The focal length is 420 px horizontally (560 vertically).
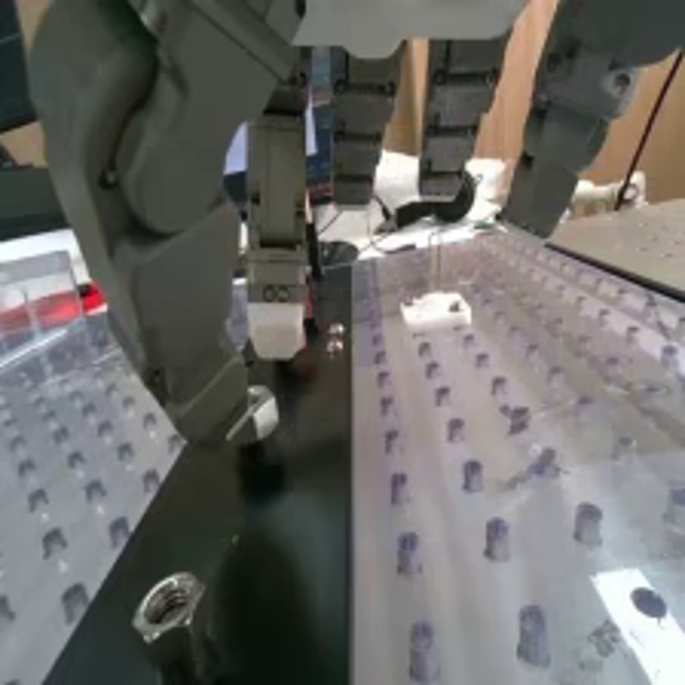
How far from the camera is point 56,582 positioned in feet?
0.425

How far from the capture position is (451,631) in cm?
9.3

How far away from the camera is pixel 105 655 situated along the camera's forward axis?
9.4cm

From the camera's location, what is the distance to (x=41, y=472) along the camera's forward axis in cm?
19.0

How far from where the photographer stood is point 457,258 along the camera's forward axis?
0.398 metres

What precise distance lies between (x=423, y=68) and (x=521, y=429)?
2.484 meters

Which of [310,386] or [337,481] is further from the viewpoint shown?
[310,386]

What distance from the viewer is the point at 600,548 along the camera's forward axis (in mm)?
103

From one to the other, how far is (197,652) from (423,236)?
0.906 m

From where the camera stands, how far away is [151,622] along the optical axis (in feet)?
0.270

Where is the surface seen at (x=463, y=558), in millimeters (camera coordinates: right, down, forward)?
(30, 43, 109)

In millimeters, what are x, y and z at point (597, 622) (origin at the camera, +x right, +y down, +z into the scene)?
(54, 45, 89)

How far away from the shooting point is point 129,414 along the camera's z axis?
0.747ft

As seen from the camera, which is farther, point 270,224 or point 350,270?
point 350,270

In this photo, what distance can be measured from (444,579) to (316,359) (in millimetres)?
133

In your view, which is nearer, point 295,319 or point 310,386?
point 295,319

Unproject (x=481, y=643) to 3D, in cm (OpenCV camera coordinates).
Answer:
(2.9, 4.9, 9.0)

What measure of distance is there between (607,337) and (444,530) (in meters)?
0.134

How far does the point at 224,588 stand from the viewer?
10.5cm

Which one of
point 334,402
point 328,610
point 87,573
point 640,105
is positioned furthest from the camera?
point 640,105

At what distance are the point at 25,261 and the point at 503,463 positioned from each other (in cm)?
49.6

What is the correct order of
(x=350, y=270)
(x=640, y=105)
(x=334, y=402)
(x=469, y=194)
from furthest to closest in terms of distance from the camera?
(x=640, y=105) → (x=469, y=194) → (x=350, y=270) → (x=334, y=402)
